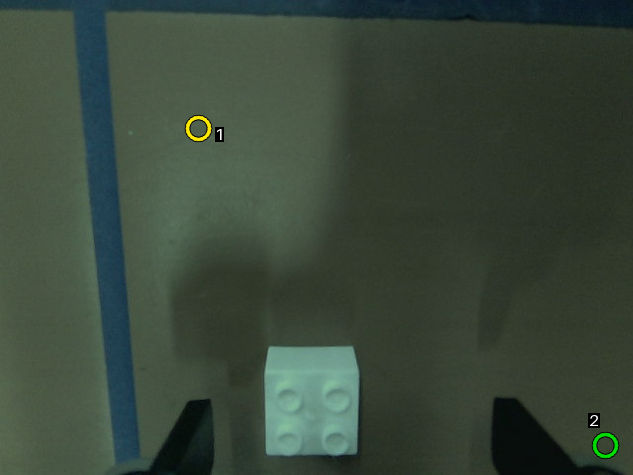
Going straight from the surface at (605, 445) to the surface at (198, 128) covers 0.21m.
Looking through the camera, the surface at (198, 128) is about 0.16m away.
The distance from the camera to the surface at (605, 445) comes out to 0.19m.
